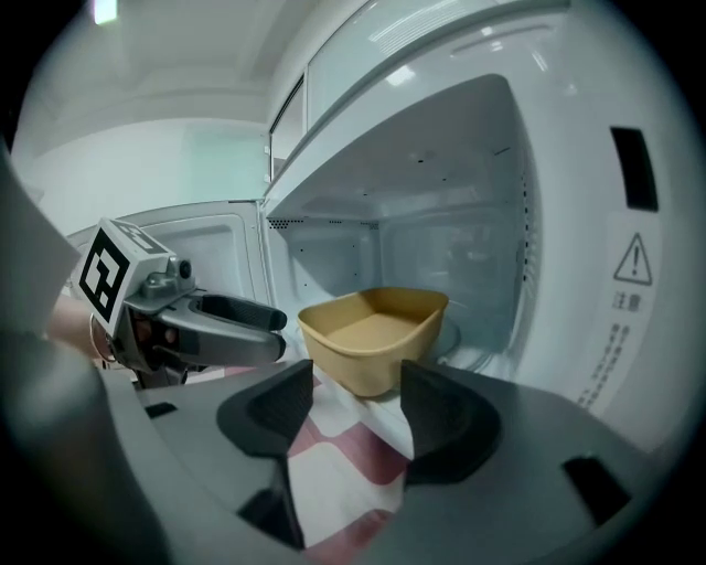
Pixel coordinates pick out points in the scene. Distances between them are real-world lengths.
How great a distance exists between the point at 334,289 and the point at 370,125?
1.021ft

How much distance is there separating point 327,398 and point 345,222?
307mm

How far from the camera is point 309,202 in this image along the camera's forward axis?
19.0cm

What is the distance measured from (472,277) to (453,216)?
117mm

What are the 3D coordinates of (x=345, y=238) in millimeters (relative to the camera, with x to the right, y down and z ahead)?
(-17, -90, 359)

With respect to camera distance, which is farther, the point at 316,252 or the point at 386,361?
the point at 316,252

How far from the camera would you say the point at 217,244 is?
0.205m

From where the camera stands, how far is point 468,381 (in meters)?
0.052

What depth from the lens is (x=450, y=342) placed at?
0.185 meters

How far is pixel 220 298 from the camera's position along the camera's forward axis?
15.6 cm

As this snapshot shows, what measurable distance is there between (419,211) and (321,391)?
1.112ft

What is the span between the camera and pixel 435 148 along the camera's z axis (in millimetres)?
82

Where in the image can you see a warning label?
(631,276)

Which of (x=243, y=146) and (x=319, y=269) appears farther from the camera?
(x=243, y=146)

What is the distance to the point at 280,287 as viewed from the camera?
262mm

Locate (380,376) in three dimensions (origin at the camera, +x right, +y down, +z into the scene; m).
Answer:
(0.018, 0.065, 0.101)

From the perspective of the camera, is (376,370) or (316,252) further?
(316,252)

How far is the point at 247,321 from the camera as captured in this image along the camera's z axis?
173 mm
